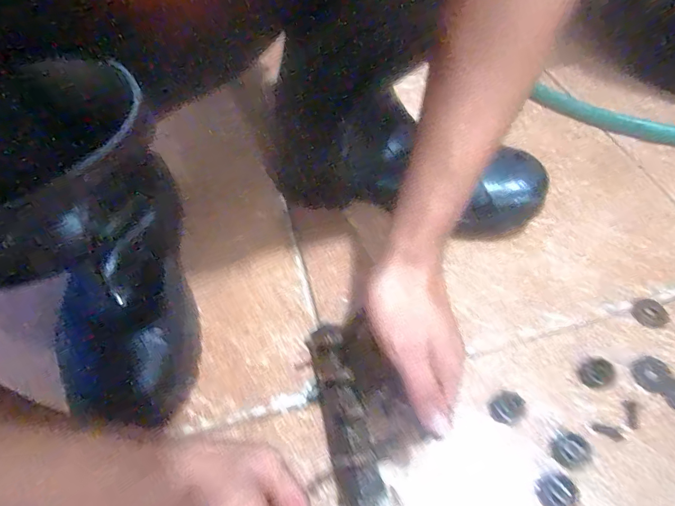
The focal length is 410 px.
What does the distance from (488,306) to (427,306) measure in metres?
0.149

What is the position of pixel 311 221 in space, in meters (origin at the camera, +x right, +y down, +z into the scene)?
(-0.029, -0.034, 0.454)

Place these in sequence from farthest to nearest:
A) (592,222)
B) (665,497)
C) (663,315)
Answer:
(592,222), (663,315), (665,497)

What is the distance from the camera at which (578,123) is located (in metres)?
0.509

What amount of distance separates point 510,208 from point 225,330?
0.980 feet

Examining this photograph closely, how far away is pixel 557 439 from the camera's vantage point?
12.29 inches

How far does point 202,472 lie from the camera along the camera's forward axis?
219mm

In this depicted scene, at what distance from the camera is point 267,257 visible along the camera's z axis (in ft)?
1.419

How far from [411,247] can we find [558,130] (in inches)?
14.11

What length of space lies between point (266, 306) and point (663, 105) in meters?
0.561

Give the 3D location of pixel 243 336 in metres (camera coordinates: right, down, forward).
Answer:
(-0.086, 0.077, 0.382)

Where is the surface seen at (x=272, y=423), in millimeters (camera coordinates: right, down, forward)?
(-52, 138, 335)

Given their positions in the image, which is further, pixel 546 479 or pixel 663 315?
pixel 663 315

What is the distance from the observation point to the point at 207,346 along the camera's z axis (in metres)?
0.376

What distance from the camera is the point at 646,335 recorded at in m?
0.356

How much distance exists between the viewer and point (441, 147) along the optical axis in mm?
242

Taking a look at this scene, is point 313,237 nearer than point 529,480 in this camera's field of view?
No

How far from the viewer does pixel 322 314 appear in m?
0.387

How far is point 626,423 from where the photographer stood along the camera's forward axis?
316 mm

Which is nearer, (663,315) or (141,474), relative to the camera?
(141,474)

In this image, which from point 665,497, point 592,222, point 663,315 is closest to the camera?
point 665,497

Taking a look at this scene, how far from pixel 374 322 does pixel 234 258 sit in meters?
0.226

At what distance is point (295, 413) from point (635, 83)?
599 millimetres
